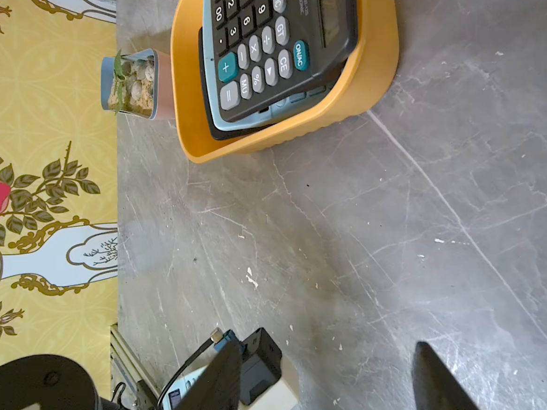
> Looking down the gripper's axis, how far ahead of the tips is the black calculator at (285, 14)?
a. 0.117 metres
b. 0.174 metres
b.
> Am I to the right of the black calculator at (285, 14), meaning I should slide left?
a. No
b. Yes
b.
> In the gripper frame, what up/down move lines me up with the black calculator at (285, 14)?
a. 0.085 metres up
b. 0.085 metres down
a.
